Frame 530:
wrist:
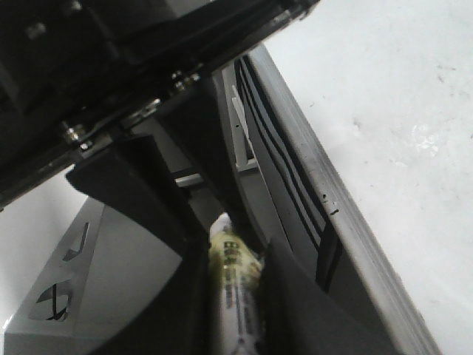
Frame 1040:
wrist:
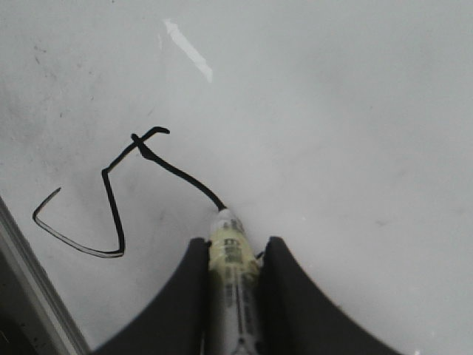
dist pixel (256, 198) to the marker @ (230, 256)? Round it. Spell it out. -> Three inches.
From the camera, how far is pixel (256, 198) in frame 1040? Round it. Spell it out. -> Seven inches.
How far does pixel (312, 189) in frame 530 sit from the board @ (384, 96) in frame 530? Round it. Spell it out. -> Three inches.
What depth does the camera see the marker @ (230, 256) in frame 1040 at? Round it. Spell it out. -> Four inches.
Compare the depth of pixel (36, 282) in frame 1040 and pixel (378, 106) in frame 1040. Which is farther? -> Pixel (36, 282) in frame 1040.
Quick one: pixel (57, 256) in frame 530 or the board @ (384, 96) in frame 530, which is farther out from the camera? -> Pixel (57, 256) in frame 530.
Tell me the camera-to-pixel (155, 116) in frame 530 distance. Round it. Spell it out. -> Five inches.
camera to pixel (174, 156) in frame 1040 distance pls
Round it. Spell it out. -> Eight inches.
